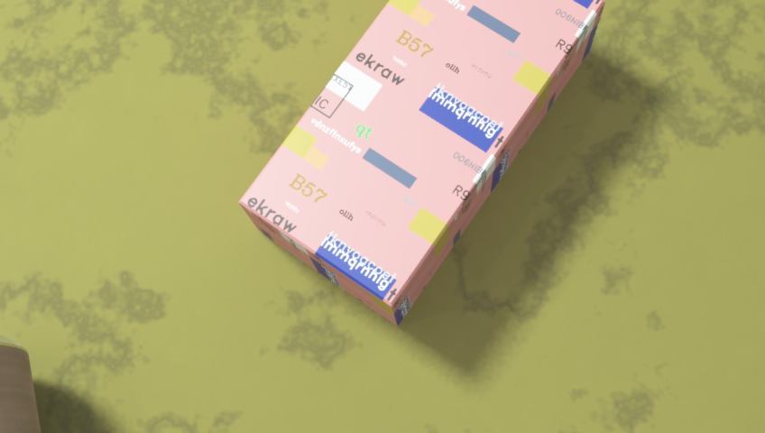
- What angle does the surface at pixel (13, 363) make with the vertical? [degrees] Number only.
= 9
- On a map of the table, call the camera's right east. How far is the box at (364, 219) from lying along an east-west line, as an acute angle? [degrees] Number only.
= 55
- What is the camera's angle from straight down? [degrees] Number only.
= 15
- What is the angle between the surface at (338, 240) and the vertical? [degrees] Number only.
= 90
